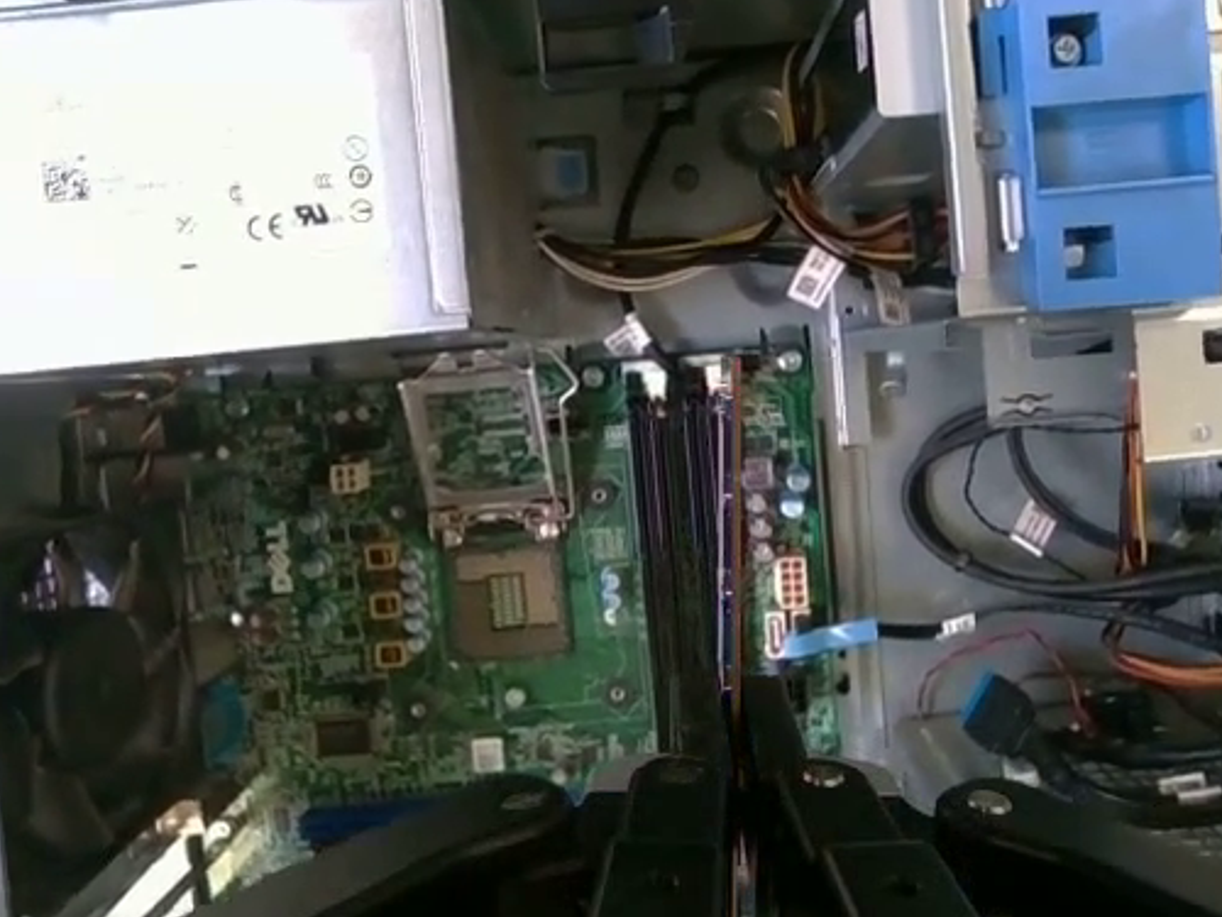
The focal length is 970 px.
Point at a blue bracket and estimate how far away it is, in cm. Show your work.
Pixel: (1093, 42)
Edges: (985, 114), (1211, 97)
Span in pixels = √((1211 − 985)² + (114 − 97)²) = 227 px
True span ≈ 4.5 cm
Depth = focal length × true span ÷ span in pixels = 970 × 4.5 ÷ 227 = 19.2 cm
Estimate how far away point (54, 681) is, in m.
0.246
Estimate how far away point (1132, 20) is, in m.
0.194
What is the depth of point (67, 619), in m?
0.253
